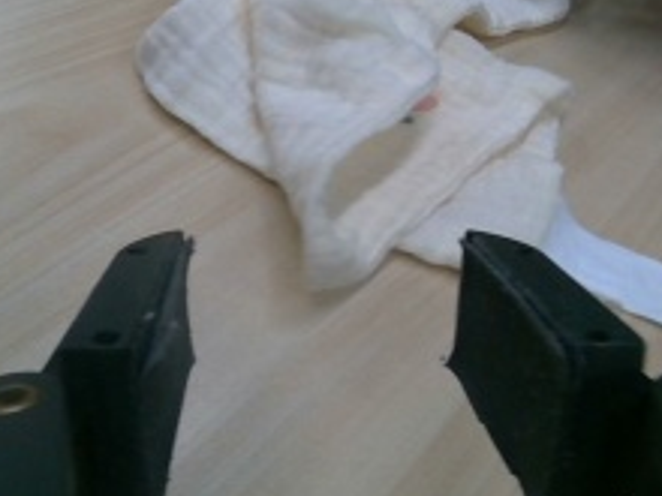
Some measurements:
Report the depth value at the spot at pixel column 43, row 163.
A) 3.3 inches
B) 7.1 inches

B

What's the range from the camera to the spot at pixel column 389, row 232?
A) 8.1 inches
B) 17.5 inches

A

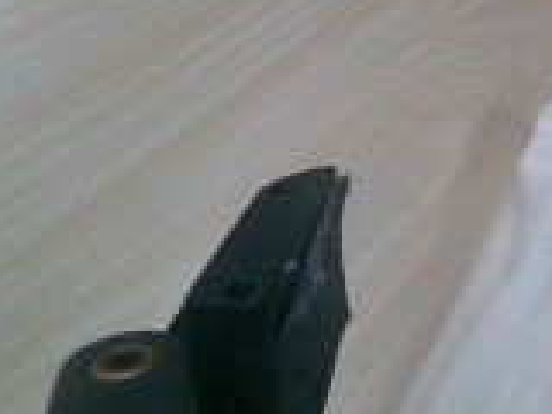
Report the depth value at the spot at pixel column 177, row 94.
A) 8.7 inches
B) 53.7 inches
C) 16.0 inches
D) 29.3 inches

A

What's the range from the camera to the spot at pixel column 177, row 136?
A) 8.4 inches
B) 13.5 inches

A

